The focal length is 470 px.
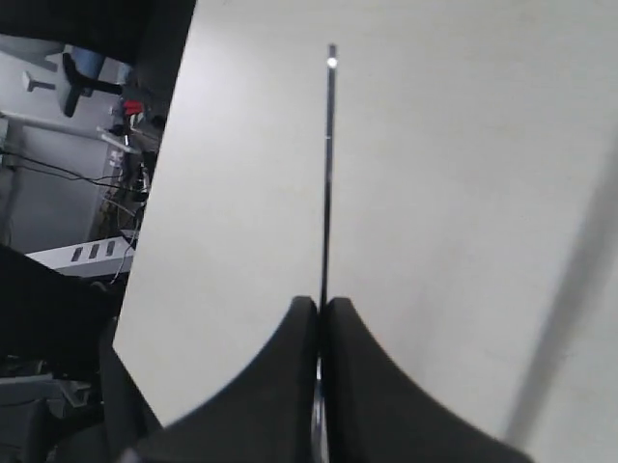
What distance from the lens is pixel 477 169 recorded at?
0.737ft

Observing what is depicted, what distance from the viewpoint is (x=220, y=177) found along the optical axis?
1.347 ft

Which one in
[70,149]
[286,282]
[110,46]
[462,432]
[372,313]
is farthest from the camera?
[70,149]

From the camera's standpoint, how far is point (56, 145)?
98.97 inches

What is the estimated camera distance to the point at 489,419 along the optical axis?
0.20 meters

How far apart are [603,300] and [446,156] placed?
9.5 cm

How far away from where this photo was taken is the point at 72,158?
8.445 feet

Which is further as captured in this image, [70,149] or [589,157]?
[70,149]

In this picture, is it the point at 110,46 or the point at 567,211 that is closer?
the point at 567,211

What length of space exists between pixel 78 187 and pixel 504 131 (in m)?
2.76

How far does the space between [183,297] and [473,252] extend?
290mm

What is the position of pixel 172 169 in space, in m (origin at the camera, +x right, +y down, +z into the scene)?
(-0.140, -0.045, 0.490)

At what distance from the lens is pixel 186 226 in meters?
0.45

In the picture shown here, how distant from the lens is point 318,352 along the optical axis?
0.323 ft

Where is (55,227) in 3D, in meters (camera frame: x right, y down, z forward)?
(-1.381, 0.075, 2.624)

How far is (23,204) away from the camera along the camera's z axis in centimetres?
251.0

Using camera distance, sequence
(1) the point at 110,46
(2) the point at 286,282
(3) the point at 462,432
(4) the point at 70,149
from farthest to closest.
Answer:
(4) the point at 70,149, (1) the point at 110,46, (2) the point at 286,282, (3) the point at 462,432

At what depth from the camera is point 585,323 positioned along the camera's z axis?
0.591 ft

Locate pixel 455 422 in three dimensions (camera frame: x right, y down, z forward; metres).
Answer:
(0.020, 0.029, 0.066)

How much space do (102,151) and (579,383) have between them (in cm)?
277.8

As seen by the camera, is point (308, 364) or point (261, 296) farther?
point (261, 296)

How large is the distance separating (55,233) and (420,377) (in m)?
2.80

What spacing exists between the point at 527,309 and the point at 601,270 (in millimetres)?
32
